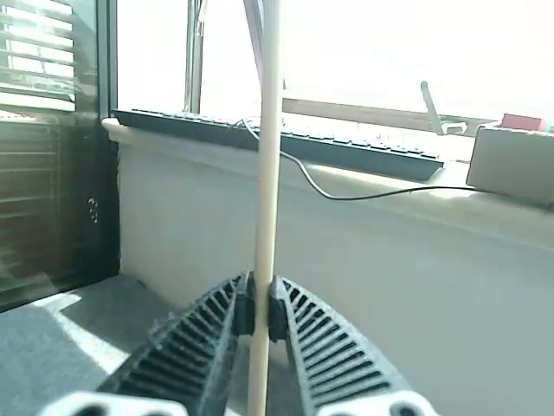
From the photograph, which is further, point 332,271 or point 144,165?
point 144,165

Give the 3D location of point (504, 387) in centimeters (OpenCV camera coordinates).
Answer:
(20.4, 16.9, 36.7)

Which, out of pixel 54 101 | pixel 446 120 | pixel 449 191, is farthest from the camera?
pixel 446 120

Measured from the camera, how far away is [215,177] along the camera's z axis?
1.766 feet

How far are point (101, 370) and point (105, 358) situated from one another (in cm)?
2.3

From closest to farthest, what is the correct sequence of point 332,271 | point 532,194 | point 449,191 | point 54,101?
point 532,194
point 449,191
point 332,271
point 54,101

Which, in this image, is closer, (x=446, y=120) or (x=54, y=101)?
(x=54, y=101)

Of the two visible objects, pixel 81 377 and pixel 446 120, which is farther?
pixel 446 120

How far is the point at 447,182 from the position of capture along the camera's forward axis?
1.140 ft

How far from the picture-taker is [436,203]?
340mm

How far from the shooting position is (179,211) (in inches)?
23.59

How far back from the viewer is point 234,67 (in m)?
0.842

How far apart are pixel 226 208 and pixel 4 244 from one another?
0.335 m

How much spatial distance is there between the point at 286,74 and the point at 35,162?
1.835ft

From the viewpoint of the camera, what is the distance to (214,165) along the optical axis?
1.641 feet

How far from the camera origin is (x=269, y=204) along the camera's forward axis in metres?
0.113

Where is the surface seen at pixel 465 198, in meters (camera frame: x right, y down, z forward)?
(0.150, -0.008, 0.329)

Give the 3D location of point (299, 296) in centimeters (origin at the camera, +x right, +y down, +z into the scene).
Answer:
(0.4, 2.5, 11.2)

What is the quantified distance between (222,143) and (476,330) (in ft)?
1.111

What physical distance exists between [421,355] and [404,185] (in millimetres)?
187

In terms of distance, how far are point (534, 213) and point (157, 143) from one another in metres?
0.458

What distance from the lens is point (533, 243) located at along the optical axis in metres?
0.309

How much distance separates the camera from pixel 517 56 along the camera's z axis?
651 mm
